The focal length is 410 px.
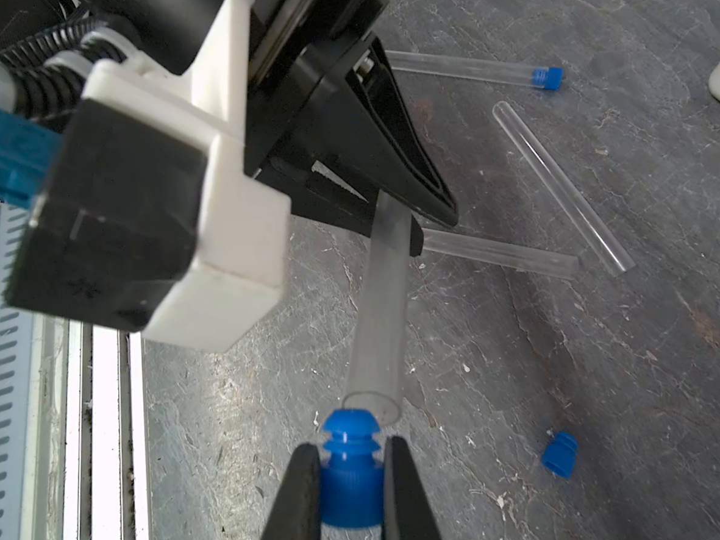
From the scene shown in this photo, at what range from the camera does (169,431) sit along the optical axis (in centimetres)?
28.1

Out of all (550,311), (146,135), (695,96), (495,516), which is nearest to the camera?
(146,135)

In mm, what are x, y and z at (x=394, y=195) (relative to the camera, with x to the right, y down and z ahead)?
(13, -28, 160)

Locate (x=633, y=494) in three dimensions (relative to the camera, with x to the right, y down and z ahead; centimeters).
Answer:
(15.5, 11.9, 24.9)

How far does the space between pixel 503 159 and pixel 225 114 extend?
0.279m

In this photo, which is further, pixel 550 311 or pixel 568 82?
pixel 568 82

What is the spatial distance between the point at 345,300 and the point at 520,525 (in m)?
0.163

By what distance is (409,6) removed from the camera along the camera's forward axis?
387 mm

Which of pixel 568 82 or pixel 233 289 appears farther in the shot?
pixel 568 82

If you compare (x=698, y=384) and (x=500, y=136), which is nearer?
(x=698, y=384)

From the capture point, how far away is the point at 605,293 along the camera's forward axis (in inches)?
11.25

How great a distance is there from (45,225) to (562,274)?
0.291 meters

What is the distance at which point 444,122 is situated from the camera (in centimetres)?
34.1

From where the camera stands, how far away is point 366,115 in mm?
139

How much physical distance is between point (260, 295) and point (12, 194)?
49mm

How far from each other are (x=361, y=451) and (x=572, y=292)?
24.4 cm

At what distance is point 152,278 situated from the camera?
0.077 metres

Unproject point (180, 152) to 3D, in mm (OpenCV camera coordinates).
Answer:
(-37, -23, 81)

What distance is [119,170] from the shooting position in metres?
0.072

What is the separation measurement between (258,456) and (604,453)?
0.212 metres

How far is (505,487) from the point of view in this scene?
0.838 feet

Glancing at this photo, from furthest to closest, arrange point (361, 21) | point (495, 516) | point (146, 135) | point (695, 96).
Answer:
point (695, 96) → point (495, 516) → point (361, 21) → point (146, 135)

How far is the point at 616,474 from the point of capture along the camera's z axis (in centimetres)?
25.3
